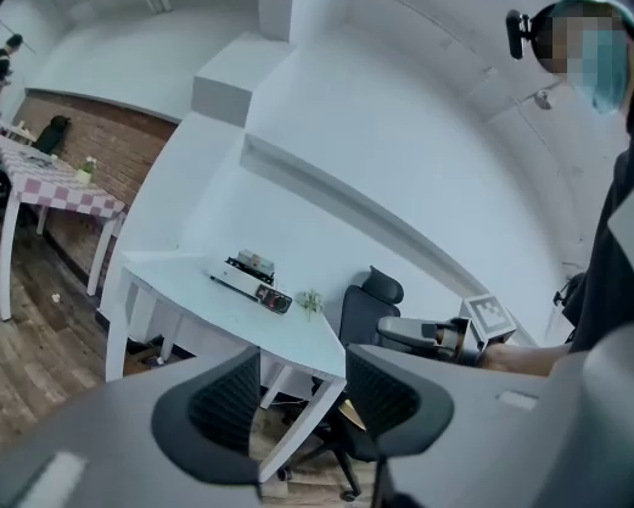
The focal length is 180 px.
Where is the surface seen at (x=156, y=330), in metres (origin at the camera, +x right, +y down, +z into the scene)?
(-0.979, 0.472, 0.843)

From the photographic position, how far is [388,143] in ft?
3.43

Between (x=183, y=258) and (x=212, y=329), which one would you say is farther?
(x=183, y=258)

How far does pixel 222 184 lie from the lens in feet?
3.10

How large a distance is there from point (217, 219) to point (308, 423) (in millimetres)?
1096

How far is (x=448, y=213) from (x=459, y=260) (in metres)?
0.34

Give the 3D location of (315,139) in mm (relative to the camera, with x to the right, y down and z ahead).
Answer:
(-1, -656, 955)

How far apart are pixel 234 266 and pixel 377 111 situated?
1.30 metres

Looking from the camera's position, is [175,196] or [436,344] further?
[175,196]

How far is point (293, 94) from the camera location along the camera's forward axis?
36.62 inches

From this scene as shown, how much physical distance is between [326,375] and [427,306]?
3.900 ft

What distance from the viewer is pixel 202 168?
0.82m

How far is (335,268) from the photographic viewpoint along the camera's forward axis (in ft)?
3.74

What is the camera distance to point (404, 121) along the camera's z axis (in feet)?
3.53

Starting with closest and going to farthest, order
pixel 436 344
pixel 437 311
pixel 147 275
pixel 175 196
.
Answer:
pixel 436 344, pixel 147 275, pixel 175 196, pixel 437 311

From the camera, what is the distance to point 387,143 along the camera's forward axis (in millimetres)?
1043

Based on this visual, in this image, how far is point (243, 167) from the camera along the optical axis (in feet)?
3.36

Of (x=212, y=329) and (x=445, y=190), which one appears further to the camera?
(x=445, y=190)

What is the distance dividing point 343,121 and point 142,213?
4.221 feet

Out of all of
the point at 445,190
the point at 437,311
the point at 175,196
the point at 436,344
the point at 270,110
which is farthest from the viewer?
the point at 437,311

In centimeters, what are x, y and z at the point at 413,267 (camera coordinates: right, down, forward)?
(69.4, 9.5, 124.8)

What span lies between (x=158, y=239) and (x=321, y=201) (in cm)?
95.8

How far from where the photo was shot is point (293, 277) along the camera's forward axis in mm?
1092
